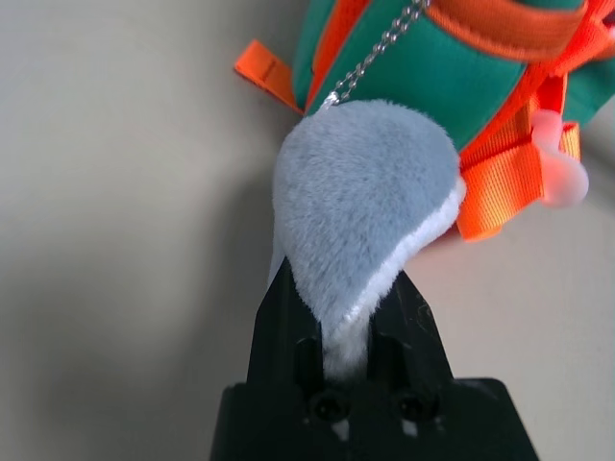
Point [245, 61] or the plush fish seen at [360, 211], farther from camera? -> Point [245, 61].
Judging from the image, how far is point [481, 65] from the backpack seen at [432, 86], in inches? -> 0.6 inches.
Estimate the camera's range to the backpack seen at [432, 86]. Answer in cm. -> 11.8 centimetres.
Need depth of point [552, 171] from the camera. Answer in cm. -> 13.8 centimetres.
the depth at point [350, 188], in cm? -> 9.3 centimetres.
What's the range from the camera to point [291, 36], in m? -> 0.223 metres.
